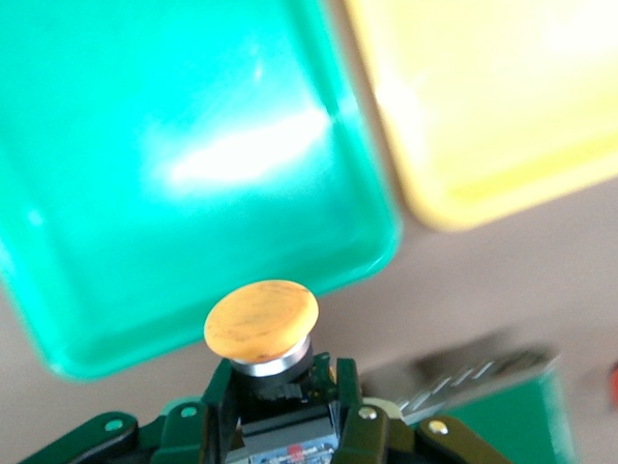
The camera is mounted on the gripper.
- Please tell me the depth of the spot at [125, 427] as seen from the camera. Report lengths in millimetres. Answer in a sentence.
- The camera is separated from the spot at [125, 427] by 109 mm.
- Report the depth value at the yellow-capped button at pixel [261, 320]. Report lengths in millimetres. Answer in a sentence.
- Measured from the camera, the yellow-capped button at pixel [261, 320] is 137 mm away.
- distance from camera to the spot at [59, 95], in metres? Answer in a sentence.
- From the viewpoint of this photo, the spot at [59, 95] is 0.268 m away.
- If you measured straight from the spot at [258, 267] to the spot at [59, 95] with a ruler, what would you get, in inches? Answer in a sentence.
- The distance from the spot at [258, 267] to the spot at [59, 95] is 6.9 in.
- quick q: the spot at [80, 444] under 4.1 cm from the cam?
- No.
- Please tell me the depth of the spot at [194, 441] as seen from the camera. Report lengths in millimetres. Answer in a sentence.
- The depth of the spot at [194, 441] is 103 mm.
